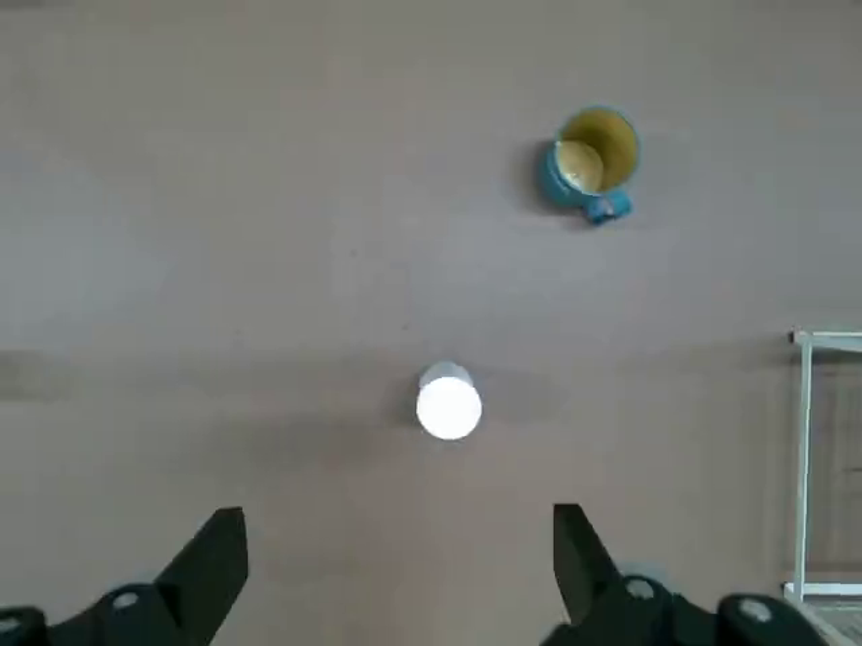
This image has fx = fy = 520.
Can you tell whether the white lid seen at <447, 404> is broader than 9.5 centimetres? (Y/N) N
